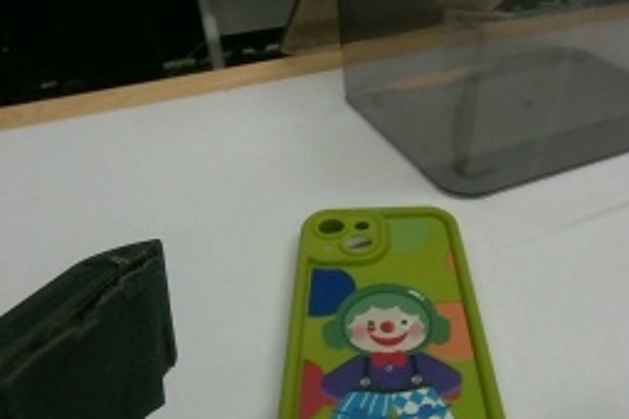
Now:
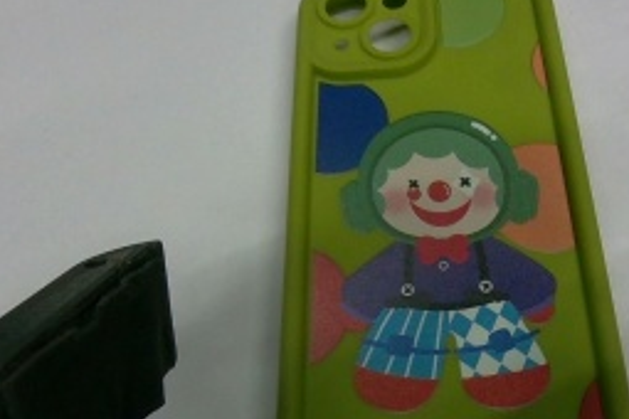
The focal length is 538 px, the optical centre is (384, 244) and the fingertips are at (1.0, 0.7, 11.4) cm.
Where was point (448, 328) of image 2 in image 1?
[391, 403]
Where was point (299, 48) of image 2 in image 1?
[301, 249]
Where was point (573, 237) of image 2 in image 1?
[472, 352]
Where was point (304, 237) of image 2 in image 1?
[298, 352]
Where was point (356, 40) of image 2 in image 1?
[337, 245]
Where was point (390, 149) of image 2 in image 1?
[356, 304]
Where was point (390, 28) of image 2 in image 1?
[359, 239]
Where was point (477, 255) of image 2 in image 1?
[411, 362]
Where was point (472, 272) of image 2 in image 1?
[408, 371]
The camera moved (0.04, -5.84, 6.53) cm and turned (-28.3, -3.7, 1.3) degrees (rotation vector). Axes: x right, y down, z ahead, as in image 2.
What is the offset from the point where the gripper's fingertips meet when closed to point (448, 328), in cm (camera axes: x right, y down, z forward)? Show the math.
Match in image 1: (391, 403)
Lens distortion: small
Without the rotation = (391, 403) rotated by (28.3, 3.7, -1.3) degrees = (427, 131)
Shift in y = 131 - 328 = -197 px
Pixels from centre = 131 - 244 = -113 px
Depth = (focal length * move down - pixels from centre * move ahead) / shift = (538 * (-5.84) - (-113) * 6.53) / (-197) = (-3141.92 - (-737.89)) / (-197) = -2404.03 / (-197) = 12.2 cm
Right of the camera = (x - centre x) * depth / focal length = (448 - 384) * 12.2 / 538 = 1.5 cm
Down from the camera = (y - centre y) * depth / focal length = (328 - 244) * 12.2 / 538 = 1.9 cm
From the fingertips = (right, down, depth) - fingertips = (1.5, 1.9, 12.2) - (1.0, 0.7, 11.4) = (0.5, 1.2, 0.8) cm
Between the fingers? maybe
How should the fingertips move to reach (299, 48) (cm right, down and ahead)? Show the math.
Match in image 1: (301, 249)
Lens distortion: small
Without the rotation = (301, 249) rotated by (28.3, 3.7, -1.3) degrees = (326, -36)
Shift in y = -36 - 48 = -84 px
Pixels from centre = -36 - 244 = -280 px
Depth = (focal length * move down - pixels from centre * move ahead) / shift = (538 * (-5.84) - (-280) * 6.53) / (-84) = (-3141.92 - (-1828.4)) / (-84) = -1313.52 / (-84) = 15.6 cm
Right of the camera = (x - centre x) * depth / focal length = (299 - 384) * 15.6 / 538 = -2.5 cm
Down from the camera = (y - centre y) * depth / focal length = (48 - 244) * 15.6 / 538 = -5.7 cm
From the fingertips = (right, down, depth) - fingertips = (-2.5, -5.7, 15.6) - (1.0, 0.7, 11.4) = (-3.5, -6.4, 4.2) cm
Between the fingers? no
